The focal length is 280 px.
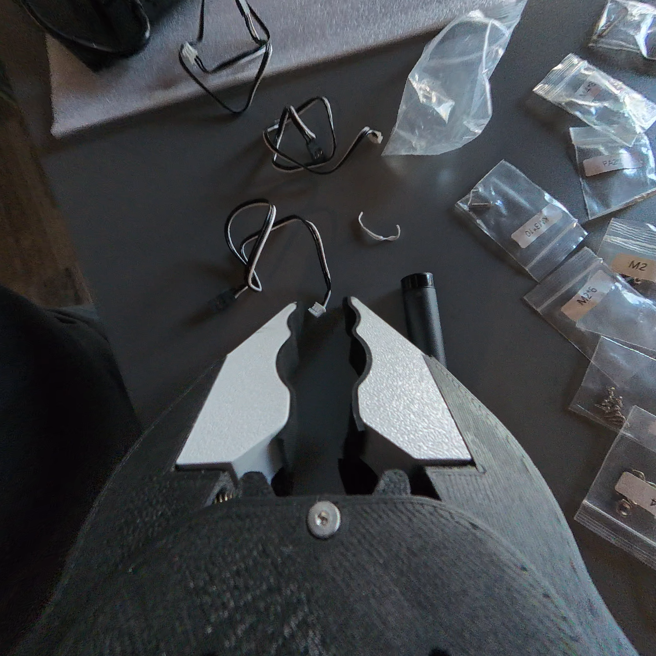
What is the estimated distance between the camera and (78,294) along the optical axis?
1.31 m

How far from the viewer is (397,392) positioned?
0.268 feet

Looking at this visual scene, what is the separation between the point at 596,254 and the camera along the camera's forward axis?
14.8 centimetres

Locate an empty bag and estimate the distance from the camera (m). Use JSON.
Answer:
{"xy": [447, 92], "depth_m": 0.154}

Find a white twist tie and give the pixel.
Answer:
(377, 236)

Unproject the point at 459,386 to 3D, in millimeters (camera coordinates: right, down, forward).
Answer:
(40, 18, 83)

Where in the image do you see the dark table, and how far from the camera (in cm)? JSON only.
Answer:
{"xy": [142, 199], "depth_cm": 17.5}

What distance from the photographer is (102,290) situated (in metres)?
0.17

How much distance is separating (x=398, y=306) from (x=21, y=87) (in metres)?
0.31

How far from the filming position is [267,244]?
0.538ft

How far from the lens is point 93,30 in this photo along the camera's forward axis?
187mm

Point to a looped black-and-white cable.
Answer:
[258,246]

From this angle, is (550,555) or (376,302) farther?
(376,302)

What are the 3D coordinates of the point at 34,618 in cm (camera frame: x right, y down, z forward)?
(-16.4, 16.3, 15.4)

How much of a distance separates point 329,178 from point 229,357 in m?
0.13

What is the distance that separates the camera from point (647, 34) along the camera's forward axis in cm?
16.5

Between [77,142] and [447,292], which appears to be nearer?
[447,292]

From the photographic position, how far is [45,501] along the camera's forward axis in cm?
16.0

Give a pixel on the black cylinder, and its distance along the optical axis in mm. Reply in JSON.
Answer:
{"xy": [422, 312], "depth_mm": 138}

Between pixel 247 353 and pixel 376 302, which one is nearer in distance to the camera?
pixel 247 353

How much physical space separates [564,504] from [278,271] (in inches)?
7.31

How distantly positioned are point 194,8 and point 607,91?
0.889 ft
